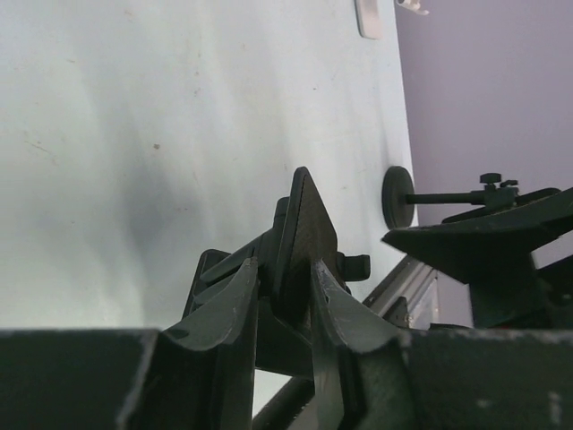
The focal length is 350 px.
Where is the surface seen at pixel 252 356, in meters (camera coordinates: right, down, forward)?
(-0.012, 0.045, 0.114)

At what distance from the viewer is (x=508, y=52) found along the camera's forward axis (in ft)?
1.931

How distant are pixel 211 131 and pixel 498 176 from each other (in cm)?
41.8

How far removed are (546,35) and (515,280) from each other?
0.535m

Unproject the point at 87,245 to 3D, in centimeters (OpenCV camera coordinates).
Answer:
(-12.0, 1.7, 20.6)

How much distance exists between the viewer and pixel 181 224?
0.259m

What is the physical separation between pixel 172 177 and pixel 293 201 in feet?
0.450

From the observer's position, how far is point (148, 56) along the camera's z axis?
0.239m

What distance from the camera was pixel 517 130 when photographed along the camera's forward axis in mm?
612

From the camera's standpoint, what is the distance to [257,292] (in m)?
0.127

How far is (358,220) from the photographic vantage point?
485 millimetres

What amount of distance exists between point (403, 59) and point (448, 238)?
22.51 inches

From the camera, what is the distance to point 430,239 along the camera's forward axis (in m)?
0.233

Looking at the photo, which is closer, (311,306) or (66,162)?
(311,306)

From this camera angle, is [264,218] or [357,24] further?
[357,24]

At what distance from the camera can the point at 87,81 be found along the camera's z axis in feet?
0.680

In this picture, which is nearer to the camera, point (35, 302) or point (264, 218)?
point (35, 302)

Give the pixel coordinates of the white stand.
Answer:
(370,16)
